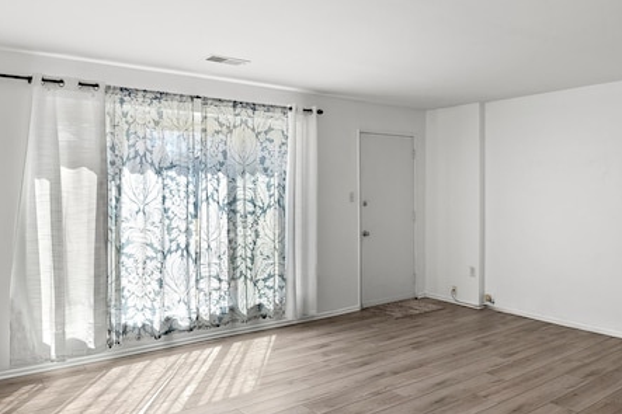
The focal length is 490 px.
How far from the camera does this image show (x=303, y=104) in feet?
17.4

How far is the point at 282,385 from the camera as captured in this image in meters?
3.61

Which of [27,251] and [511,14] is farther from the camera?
[27,251]

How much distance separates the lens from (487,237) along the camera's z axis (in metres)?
5.99

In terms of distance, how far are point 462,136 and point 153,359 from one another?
4.39 m

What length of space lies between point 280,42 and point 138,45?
104 cm

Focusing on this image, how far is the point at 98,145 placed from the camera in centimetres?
394

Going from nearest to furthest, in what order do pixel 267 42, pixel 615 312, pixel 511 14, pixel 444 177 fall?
1. pixel 511 14
2. pixel 267 42
3. pixel 615 312
4. pixel 444 177

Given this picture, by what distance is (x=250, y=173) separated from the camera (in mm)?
4834

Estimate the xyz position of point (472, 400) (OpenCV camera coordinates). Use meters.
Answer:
(1.08, 1.30, 3.33)

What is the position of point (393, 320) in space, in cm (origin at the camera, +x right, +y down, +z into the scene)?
(90, 124, 538)

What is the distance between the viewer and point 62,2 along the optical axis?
2.69 meters

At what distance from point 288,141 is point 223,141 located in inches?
30.3

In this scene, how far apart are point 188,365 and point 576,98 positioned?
181 inches

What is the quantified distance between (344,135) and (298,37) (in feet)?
7.79

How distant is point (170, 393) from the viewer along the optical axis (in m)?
3.43

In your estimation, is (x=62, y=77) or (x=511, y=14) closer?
(x=511, y=14)

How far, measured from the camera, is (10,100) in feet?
11.9

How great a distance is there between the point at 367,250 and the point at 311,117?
1779 mm

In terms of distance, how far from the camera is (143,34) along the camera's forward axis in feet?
10.7

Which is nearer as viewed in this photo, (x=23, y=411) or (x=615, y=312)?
(x=23, y=411)

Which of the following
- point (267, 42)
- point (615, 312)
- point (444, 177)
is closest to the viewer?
point (267, 42)

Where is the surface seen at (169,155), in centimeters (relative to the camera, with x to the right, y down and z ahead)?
(-126, -46, 429)
